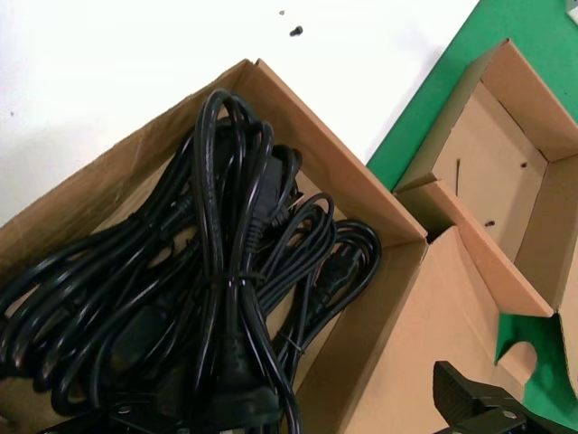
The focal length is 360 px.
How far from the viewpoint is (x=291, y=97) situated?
0.784 ft

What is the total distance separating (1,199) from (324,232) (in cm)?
20.2

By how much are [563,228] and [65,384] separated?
467 mm

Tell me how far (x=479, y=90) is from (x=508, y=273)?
0.805ft

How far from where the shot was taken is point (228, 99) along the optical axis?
186mm

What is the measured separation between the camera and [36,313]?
156 mm

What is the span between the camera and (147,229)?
0.195 meters

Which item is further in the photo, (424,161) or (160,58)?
(424,161)

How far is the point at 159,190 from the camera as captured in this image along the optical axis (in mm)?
203

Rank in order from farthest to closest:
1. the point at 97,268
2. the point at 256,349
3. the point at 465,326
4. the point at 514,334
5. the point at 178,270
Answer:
the point at 514,334, the point at 465,326, the point at 178,270, the point at 97,268, the point at 256,349

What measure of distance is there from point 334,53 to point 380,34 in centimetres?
7.6

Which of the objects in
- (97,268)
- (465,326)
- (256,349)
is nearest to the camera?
(256,349)

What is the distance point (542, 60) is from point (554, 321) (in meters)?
0.384

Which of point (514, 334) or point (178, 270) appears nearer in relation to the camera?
point (178, 270)

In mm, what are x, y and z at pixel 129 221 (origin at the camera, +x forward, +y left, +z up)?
(195, 89, -1)

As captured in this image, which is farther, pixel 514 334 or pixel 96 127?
pixel 514 334

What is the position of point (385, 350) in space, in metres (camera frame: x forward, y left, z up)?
(0.234, -0.063, -0.087)

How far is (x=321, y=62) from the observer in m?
0.331

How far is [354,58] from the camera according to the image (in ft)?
1.157

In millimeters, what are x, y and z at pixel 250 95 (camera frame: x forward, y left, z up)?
(254, 29, 89)

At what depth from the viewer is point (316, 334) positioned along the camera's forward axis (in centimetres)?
24.8

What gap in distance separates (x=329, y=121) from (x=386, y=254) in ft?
0.424

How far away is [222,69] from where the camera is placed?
284 millimetres
